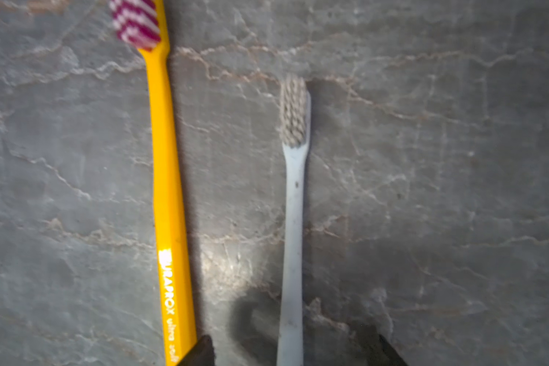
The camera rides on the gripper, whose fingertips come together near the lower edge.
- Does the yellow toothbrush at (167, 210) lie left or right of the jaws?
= left
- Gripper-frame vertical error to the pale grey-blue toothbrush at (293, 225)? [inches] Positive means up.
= 1.6
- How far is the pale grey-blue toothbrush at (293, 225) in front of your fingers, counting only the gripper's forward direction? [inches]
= 0.8
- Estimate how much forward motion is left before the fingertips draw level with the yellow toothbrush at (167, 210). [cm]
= 2.4
